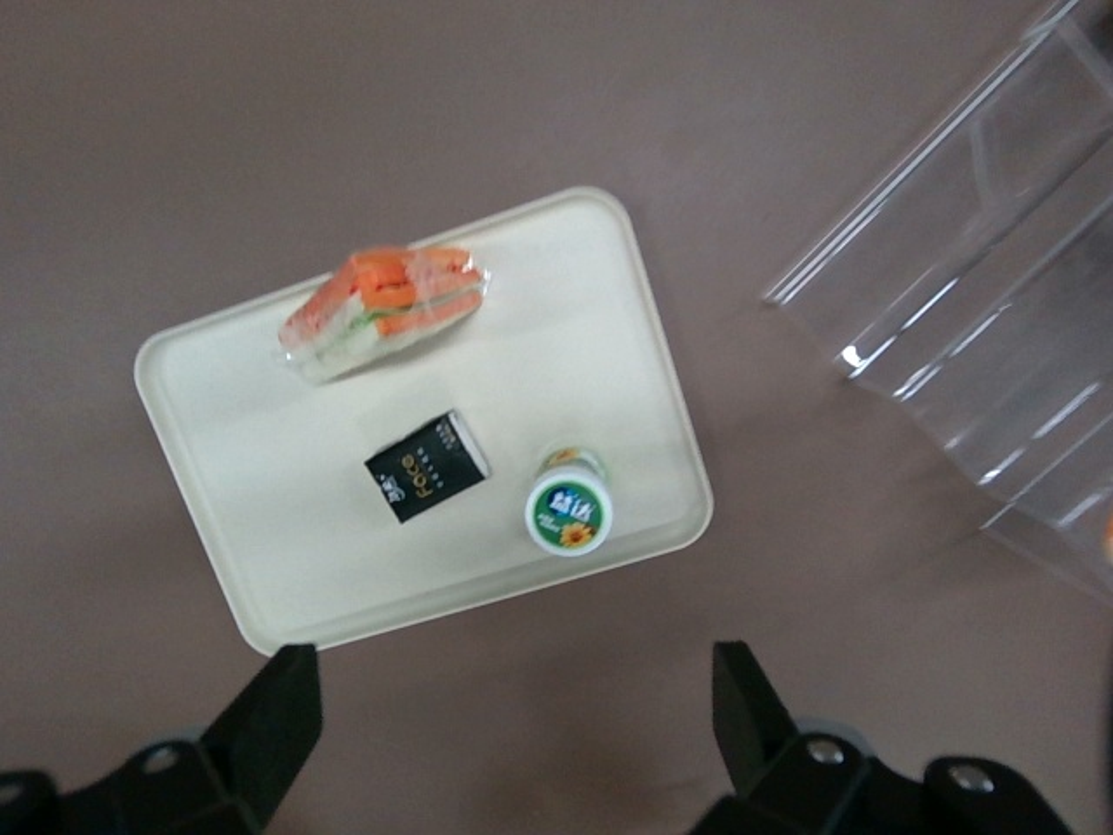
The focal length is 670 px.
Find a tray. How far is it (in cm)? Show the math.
Location: (225, 487)
Edge pixels: (190, 514), (670, 354)
Span in the image = √((670 − 190)² + (514 − 354)²) = 506 px
Physical span ≈ 38.7 cm
Depth = focal length × physical span ÷ span in the image = 670 × 38.7 ÷ 506 = 51.2 cm
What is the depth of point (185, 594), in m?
0.531
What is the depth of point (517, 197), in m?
0.467
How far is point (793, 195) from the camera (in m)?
0.457
